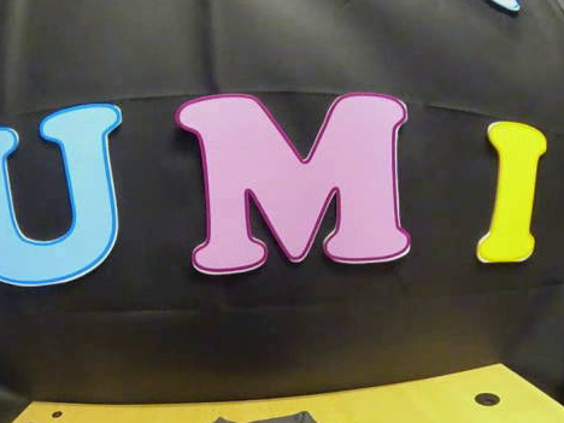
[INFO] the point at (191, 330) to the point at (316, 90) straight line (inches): 19.9
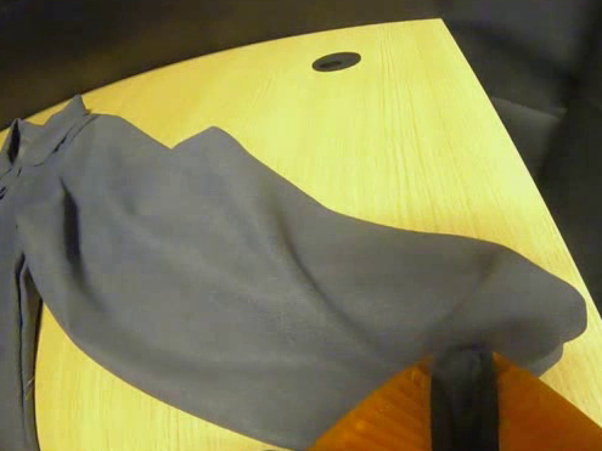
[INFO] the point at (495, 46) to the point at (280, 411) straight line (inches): 20.4
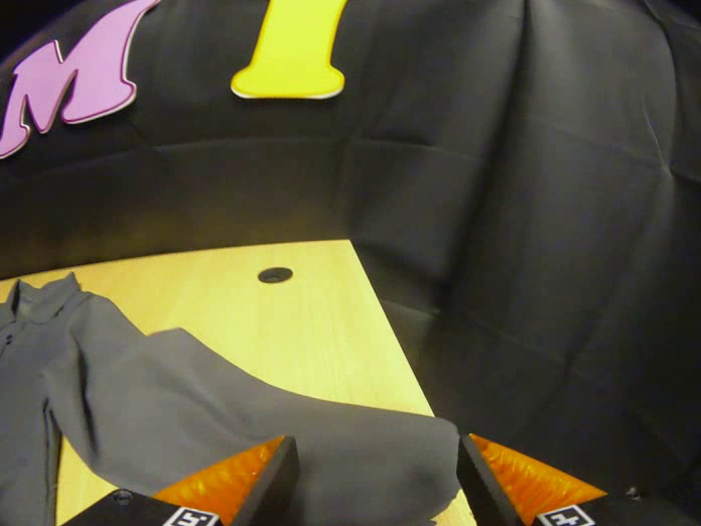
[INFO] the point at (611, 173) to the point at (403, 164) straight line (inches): 13.1
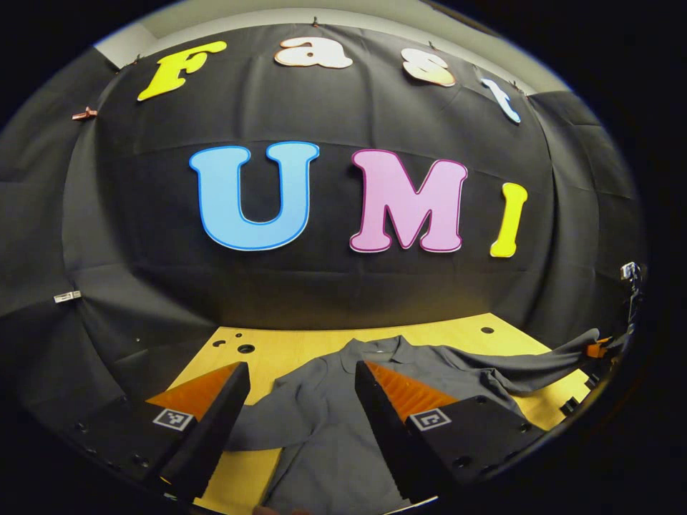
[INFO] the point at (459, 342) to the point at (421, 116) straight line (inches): 32.0
